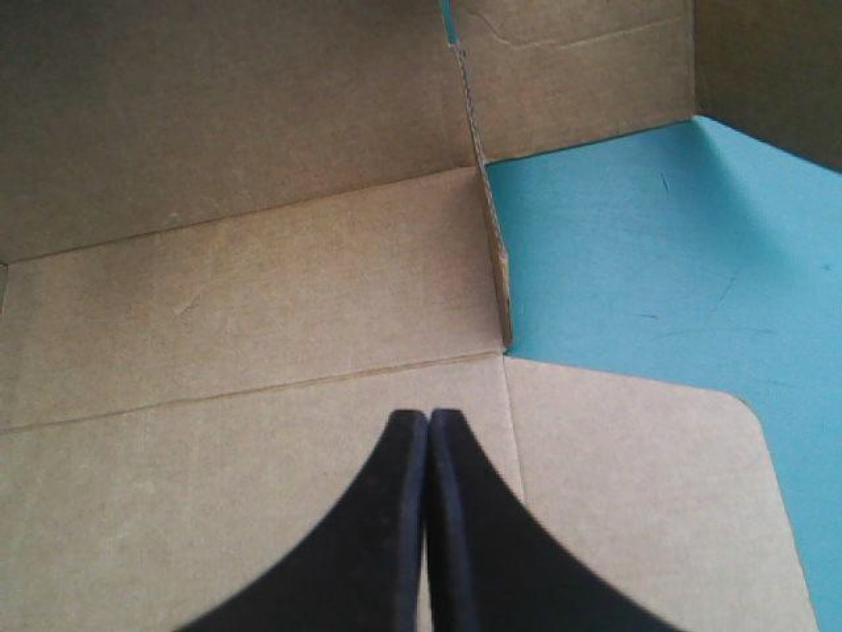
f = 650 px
fingertip-to-flat board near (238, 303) lateral offset: left by 9.6cm
viewer distance to the flat board: 33.8cm
